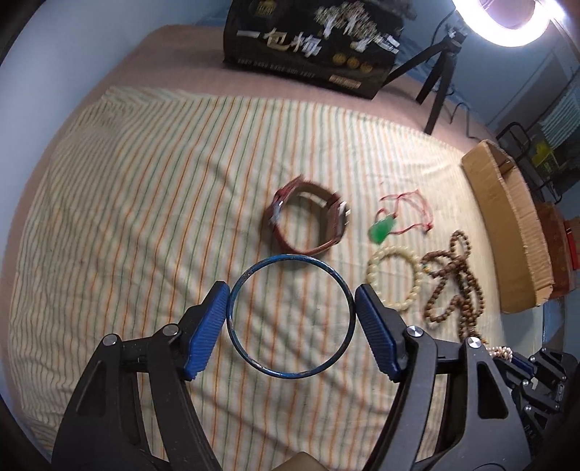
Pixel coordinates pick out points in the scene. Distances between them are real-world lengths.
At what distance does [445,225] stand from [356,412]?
0.709 ft

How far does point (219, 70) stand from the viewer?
245 mm

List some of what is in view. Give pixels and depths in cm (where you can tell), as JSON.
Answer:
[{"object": "thin blue bangle", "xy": [250, 275]}, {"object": "black printed box", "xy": [312, 44], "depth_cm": 22.0}, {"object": "tripod", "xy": [444, 75], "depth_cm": 22.3}, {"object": "striped cloth", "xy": [127, 217], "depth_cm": 14.5}, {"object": "cream bead bracelet", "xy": [393, 281]}, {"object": "red-strap watch", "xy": [308, 226], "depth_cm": 17.8}]

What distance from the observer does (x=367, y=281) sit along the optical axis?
6.68 inches

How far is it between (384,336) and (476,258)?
0.24 metres

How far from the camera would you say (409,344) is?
0.07 m

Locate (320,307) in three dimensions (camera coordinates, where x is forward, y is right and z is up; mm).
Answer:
(154, 22, -57)

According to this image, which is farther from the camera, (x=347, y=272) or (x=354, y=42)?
(x=354, y=42)

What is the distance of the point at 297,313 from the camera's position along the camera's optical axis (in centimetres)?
14.9

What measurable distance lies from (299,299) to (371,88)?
1.015ft

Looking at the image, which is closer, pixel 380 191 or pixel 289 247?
pixel 289 247

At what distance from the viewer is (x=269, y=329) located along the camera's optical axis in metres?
0.14

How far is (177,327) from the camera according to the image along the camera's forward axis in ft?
0.24

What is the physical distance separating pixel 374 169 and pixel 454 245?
127 millimetres

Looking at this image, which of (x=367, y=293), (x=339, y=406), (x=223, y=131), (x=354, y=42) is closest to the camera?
(x=367, y=293)

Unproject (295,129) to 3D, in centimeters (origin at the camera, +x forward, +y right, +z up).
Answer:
(21.8, 0.6, 10.4)

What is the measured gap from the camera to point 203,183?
172mm

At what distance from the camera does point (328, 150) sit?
21.5 centimetres
